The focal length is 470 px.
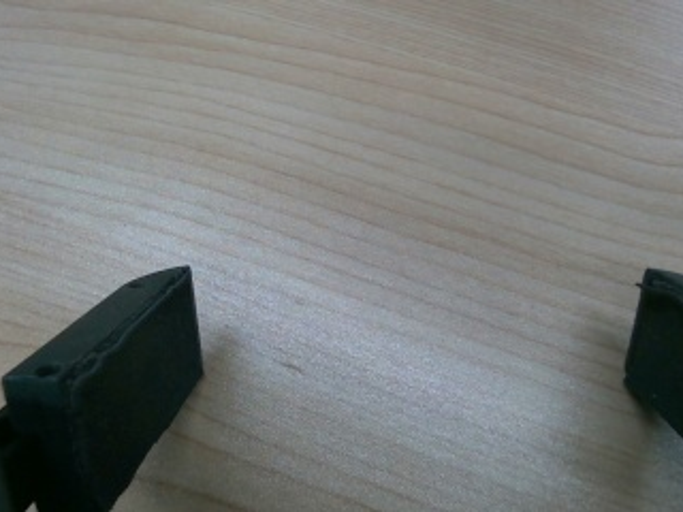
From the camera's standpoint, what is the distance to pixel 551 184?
0.12 m

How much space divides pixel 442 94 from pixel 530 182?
1.45 inches

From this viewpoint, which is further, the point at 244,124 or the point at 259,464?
the point at 244,124

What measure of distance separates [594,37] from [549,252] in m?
0.08

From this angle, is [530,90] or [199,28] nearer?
[530,90]

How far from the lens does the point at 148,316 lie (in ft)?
0.23

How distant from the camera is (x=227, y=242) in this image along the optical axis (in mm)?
116

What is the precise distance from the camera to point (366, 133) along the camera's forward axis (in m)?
0.13

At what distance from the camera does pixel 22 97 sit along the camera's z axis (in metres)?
0.14

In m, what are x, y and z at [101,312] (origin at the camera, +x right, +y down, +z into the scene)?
(-0.035, 0.008, 0.071)

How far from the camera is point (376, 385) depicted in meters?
0.10

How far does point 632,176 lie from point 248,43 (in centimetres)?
11.8

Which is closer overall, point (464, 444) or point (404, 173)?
point (464, 444)

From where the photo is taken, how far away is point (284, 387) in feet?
0.33

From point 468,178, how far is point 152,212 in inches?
3.20

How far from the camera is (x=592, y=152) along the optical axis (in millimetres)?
120

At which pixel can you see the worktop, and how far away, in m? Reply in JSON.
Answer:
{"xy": [400, 161], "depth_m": 0.123}

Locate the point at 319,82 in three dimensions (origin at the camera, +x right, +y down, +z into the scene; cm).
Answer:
(-0.6, -5.1, 13.7)
